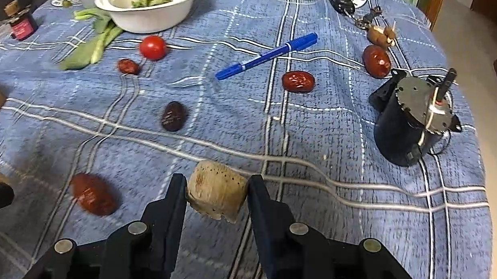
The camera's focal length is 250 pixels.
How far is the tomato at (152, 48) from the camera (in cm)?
28.0
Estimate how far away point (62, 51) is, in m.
0.33
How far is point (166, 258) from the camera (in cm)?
6.7
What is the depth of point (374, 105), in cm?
20.3
